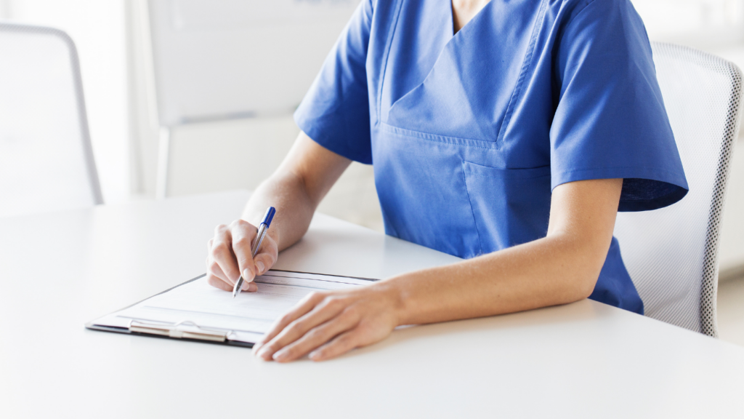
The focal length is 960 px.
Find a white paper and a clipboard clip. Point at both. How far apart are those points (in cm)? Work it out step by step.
White paper: pixel (229, 308), depth ≈ 112.2 cm
Clipboard clip: pixel (179, 330), depth ≈ 105.4 cm
Offset across the image ≈ 4.8 cm
Depth offset = 112.2 − 105.4 = 6.8 cm
Distance = √(offset across the image² + depth offset²) = √(4.8² + 6.8²) = 8.3 cm
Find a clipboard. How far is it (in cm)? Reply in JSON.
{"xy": [214, 327], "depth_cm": 106.5}
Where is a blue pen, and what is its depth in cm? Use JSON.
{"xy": [256, 243], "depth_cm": 126.0}
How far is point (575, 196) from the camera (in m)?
1.191
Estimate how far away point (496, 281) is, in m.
1.112
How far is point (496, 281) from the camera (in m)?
1.112
